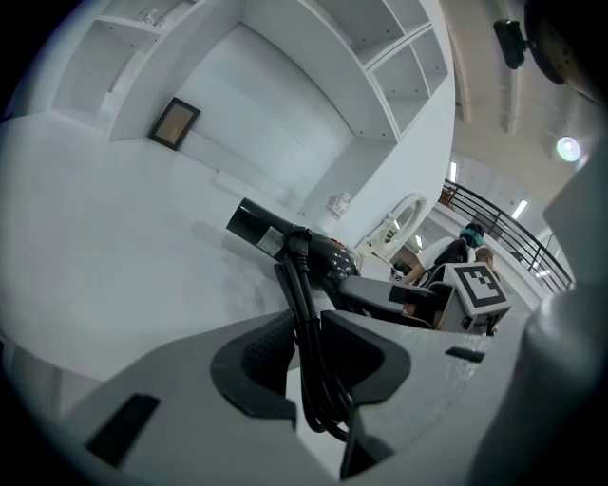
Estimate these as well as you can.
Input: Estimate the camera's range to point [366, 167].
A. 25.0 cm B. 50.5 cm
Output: B. 50.5 cm
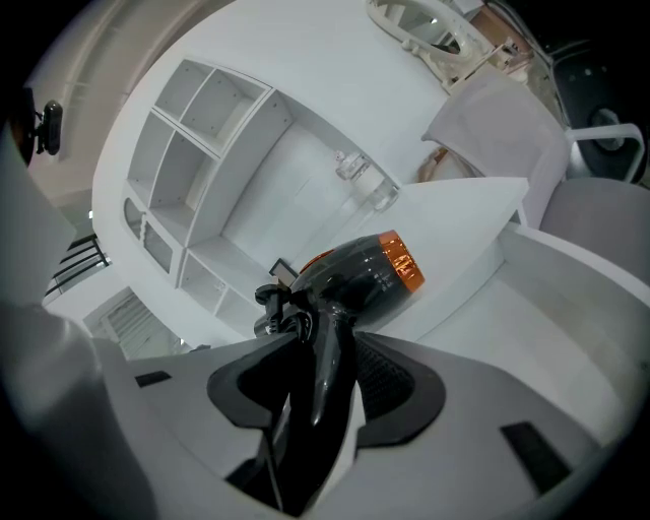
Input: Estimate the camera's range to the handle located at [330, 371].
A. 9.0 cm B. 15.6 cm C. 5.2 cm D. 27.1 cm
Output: A. 9.0 cm
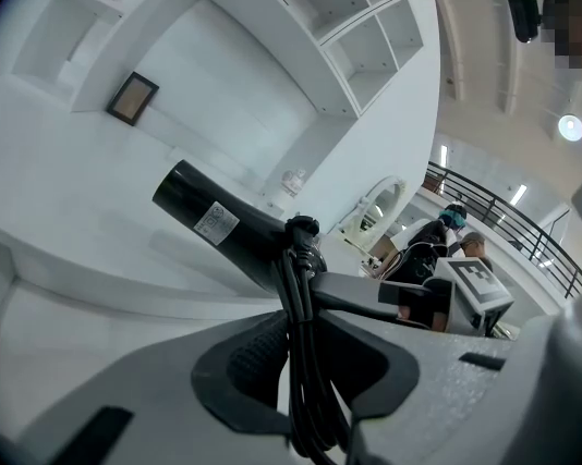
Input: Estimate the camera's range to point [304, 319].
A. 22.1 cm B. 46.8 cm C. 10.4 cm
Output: C. 10.4 cm
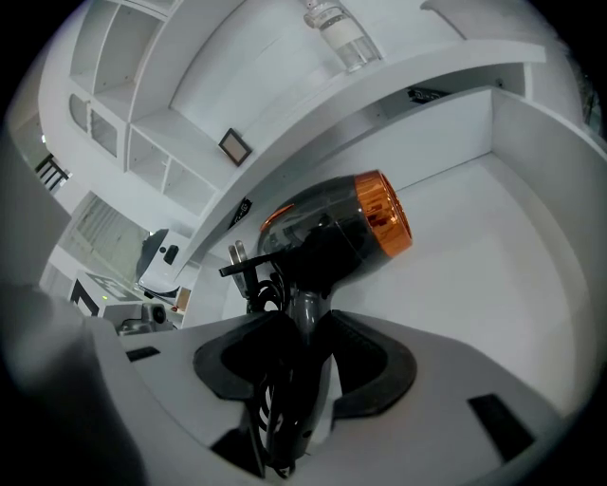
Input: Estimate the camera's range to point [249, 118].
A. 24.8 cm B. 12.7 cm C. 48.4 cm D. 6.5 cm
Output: C. 48.4 cm
